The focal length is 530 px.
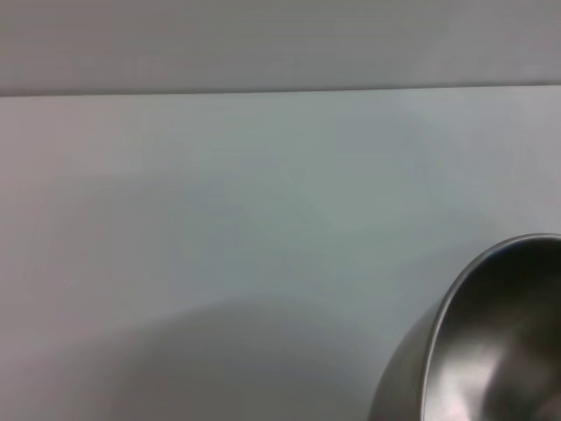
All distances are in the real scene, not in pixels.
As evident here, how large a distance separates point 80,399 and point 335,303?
168 mm

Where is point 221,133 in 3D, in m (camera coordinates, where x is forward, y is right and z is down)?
(0.408, -0.041, -0.061)

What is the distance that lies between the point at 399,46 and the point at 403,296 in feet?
0.72

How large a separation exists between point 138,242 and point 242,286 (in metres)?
0.07

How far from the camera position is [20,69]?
347 millimetres

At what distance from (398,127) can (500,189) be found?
108 millimetres

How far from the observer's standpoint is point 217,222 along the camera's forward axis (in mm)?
361

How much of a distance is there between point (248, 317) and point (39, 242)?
0.13 m

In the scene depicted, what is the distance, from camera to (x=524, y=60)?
0.55m

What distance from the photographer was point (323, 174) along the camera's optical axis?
0.42m

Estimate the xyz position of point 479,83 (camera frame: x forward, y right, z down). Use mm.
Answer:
(568, 215, -136)

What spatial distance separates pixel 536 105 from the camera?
0.60 meters

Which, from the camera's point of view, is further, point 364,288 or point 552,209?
point 552,209

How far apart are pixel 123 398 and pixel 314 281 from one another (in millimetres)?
144

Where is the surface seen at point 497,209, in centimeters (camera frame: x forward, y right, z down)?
(47.3, 19.6, -0.3)

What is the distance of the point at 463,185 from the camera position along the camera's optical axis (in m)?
0.47

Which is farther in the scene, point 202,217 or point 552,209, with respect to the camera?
point 552,209

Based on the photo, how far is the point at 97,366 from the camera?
0.924ft

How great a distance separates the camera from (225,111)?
0.42m

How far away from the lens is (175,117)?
1.317ft

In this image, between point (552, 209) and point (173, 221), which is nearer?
point (173, 221)
